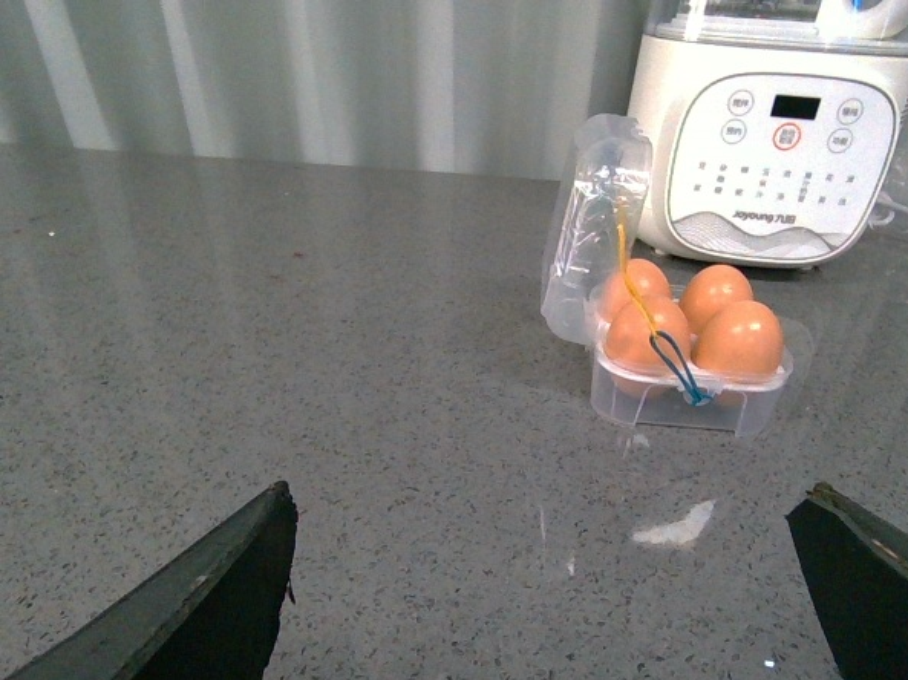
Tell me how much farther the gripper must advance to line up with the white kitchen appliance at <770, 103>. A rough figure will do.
40 cm more.
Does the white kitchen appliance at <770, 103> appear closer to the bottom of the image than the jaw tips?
No.
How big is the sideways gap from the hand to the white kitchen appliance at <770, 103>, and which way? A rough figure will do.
Roughly 19 cm to the right for the white kitchen appliance at <770, 103>.
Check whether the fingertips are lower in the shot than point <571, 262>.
Yes.
